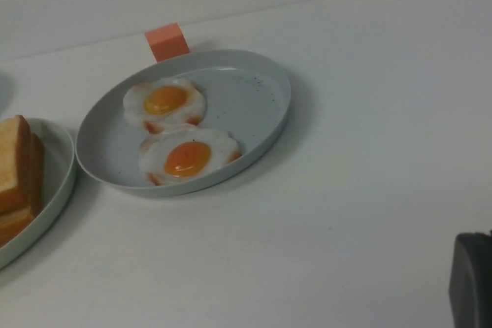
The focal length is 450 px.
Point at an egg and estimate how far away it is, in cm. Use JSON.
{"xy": [164, 103], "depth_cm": 41.3}
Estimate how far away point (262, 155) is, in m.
0.358
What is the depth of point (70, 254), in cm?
31.5
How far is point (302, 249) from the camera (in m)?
0.289
